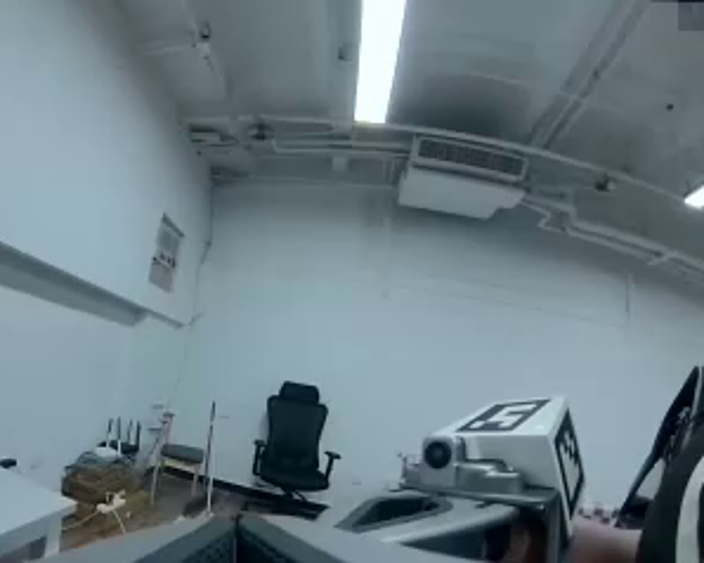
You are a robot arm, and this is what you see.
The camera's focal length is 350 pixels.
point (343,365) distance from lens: 3.08 metres.
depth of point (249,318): 3.11 metres.
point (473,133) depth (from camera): 3.04 metres.
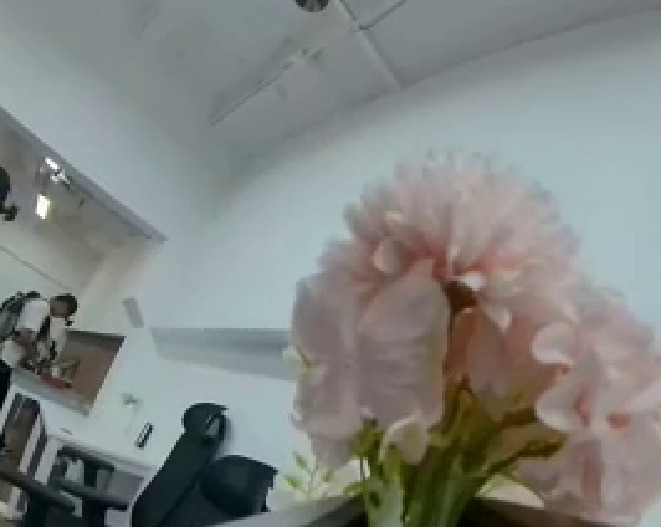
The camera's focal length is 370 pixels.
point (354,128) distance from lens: 2.19 metres.
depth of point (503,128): 1.27 metres.
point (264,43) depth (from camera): 2.52 metres.
